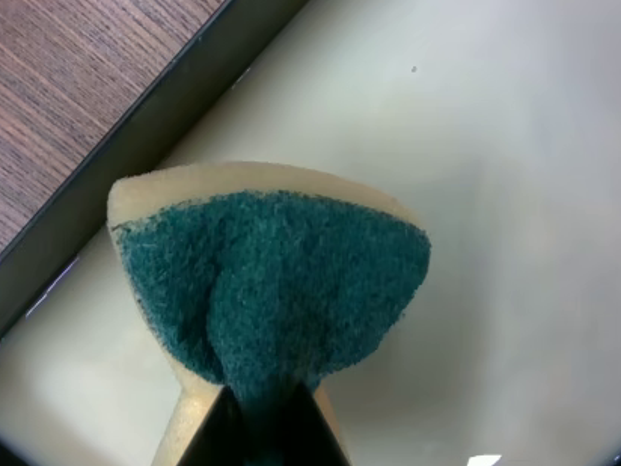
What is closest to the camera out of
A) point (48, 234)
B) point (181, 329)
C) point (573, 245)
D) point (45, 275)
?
point (181, 329)

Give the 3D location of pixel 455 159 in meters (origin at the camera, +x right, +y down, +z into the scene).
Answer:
(0.042, -0.022, 0.148)

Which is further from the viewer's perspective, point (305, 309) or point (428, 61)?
point (428, 61)

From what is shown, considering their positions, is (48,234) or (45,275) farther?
(45,275)

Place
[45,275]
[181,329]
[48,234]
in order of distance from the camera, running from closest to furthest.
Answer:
[181,329], [48,234], [45,275]

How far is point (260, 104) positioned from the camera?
13.9 centimetres

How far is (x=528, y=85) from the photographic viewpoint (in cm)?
14.7

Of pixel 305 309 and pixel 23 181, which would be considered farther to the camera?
pixel 23 181

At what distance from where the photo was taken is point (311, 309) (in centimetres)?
8.8

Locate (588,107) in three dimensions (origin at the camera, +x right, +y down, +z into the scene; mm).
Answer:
(81, -37, 150)

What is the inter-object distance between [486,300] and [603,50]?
8.0cm

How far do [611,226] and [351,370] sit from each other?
3.57 inches

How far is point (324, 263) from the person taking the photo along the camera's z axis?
88 mm

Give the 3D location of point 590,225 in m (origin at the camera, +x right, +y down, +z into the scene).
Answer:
(0.085, -0.002, 0.156)

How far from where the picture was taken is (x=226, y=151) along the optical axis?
0.141 m

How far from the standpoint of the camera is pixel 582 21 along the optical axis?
14.6 centimetres

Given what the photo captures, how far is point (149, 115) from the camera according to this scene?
0.347ft

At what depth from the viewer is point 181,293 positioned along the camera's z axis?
82 millimetres

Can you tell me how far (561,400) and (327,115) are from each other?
0.119 meters

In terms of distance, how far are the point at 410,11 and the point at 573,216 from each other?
0.078 m

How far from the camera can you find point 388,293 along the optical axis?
0.095 metres

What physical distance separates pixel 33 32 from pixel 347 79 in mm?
91
